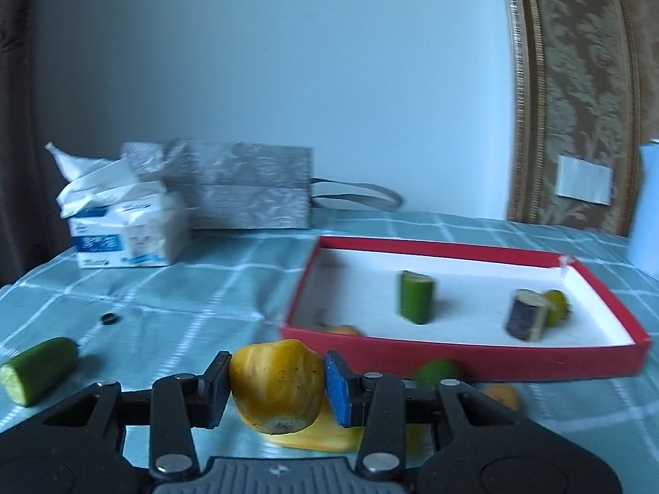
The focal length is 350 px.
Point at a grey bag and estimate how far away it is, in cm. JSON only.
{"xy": [238, 185], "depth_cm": 48.9}
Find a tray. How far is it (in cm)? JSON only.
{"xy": [348, 278], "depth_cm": 35.7}
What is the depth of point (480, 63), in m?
0.58
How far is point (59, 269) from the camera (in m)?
0.41
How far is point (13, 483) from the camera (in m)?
0.04
